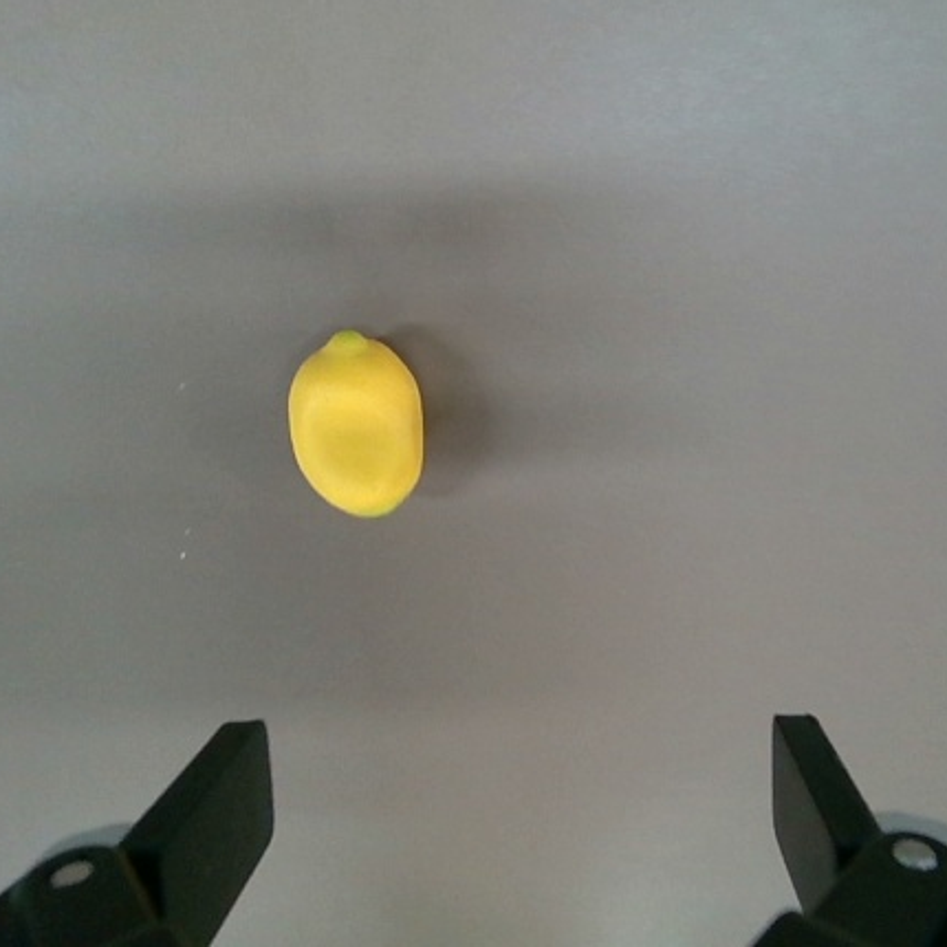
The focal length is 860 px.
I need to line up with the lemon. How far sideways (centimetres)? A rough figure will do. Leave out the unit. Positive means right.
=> -9
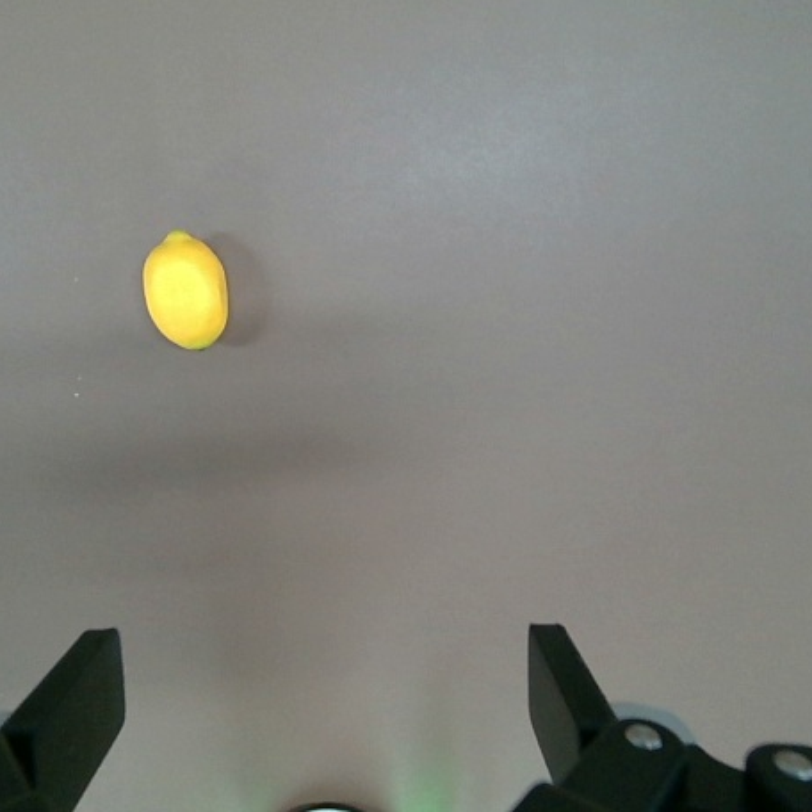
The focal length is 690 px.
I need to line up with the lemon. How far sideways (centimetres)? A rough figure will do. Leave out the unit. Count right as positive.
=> -12
